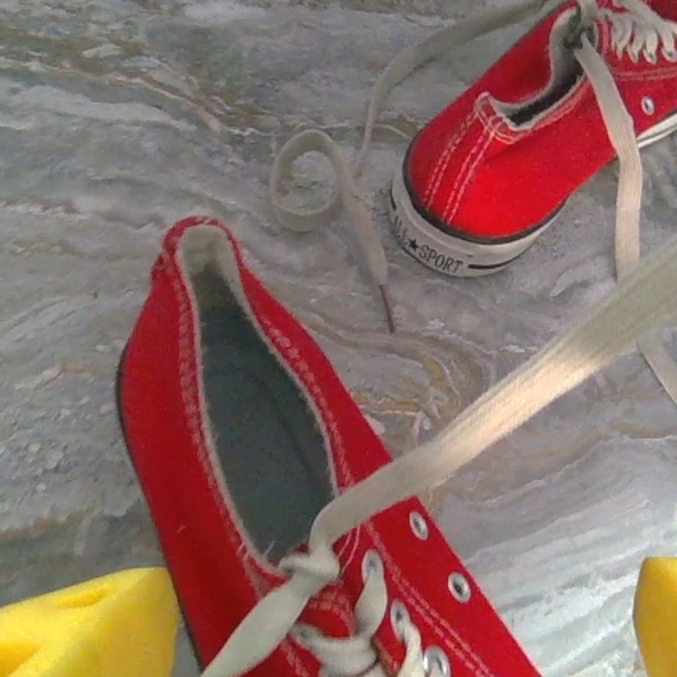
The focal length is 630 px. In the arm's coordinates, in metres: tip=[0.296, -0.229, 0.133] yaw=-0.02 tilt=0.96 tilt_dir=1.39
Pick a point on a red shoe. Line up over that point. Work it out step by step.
Red shoe: at (372, 640)
Spot straight below the gripper: (349, 631)
Error right in the picture ≈ 0.007 m
Error up in the picture ≈ -0.002 m
Picture right, in the arm's axes = (cos(yaw), sin(yaw)) = (cos(-0.02), sin(-0.02)) = (1.000, -0.020)
Picture up, in the arm's axes = (-sin(yaw), cos(yaw)) = (0.020, 1.000)
Move = error right · picture right + error up · picture up = 0.007 · (1.000, -0.020) + (-0.002) · (0.020, 1.000) = (0.007, -0.002) m
Goal = tip + move = (0.296, -0.229) + (0.007, -0.002) = (0.303, -0.231) m
Distance to move = √(0.007² + (-0.002)²) = 0.007 m
Lined up to begin with (within 0.02 m)? 0.007 < 0.02, so yes
